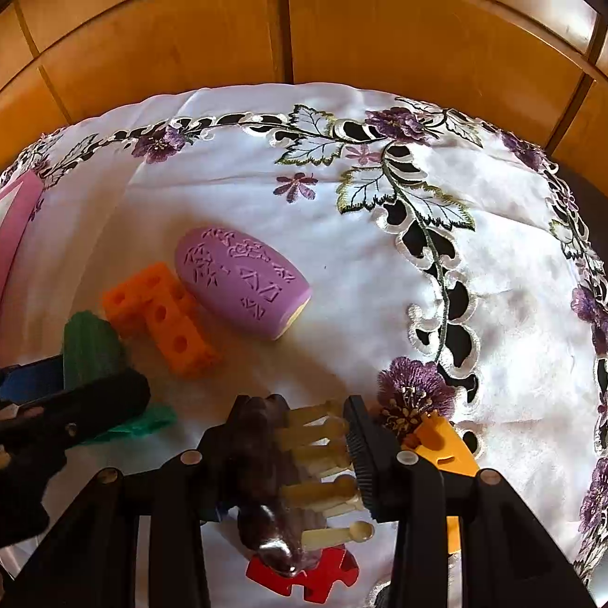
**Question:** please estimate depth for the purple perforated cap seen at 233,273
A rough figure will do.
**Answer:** approx. 5 inches

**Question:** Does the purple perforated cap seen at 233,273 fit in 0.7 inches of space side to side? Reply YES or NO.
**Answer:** NO

